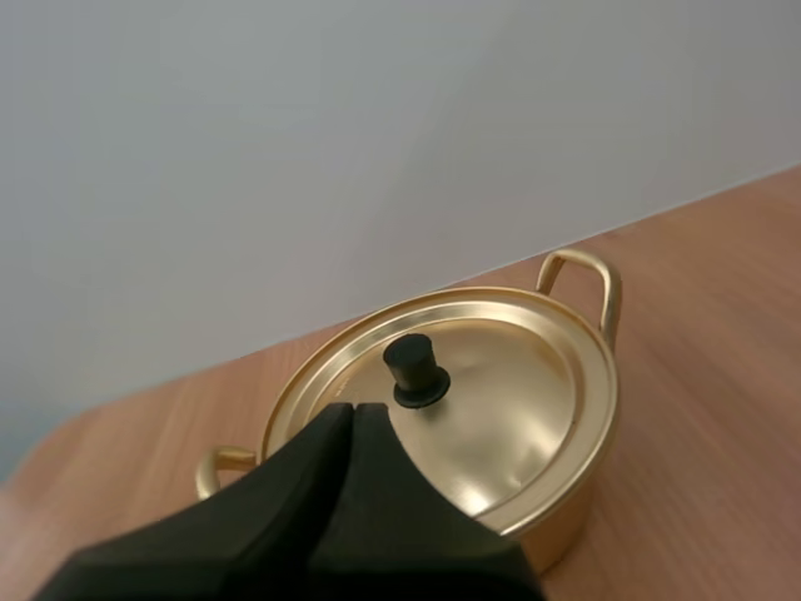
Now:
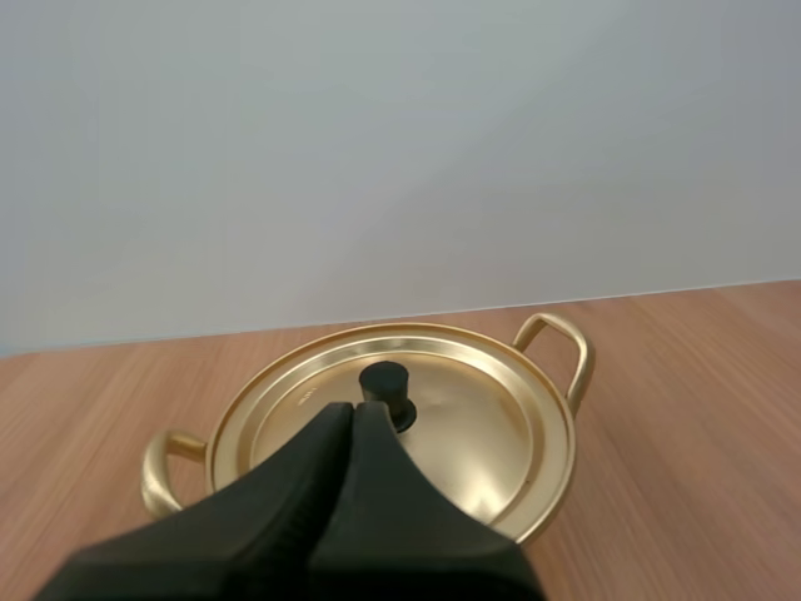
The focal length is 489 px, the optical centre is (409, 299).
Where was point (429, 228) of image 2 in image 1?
[433, 211]
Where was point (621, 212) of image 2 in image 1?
[618, 132]
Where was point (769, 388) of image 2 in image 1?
out of view
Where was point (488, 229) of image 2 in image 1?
[490, 194]
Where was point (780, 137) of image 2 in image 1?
out of view
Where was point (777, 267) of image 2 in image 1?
out of view
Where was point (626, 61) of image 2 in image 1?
out of view
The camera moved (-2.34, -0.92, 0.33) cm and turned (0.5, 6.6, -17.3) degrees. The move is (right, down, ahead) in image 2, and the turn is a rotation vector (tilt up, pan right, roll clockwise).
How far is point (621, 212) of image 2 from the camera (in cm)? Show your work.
Match in image 1: (618, 132)
Lens distortion: small
Corrected for the turn = (618, 132) rotated by (-0.5, -6.6, 17.3) degrees = (592, 202)
Shift in x = 592 − 621 = -29 px
Pixels from centre = 592 − 409 = 183 px
Depth = (focal length × move right − pixels from centre × move ahead) / shift = (489 × (-2.34) − 183 × 0.33) / (-29) = (-1144.26 − 60.39) / (-29) = -1204.65 / (-29) = 41.5 cm
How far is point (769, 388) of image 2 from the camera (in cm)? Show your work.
Match in image 1: out of view, so can't triangulate
Depth ≈ 32.5 cm
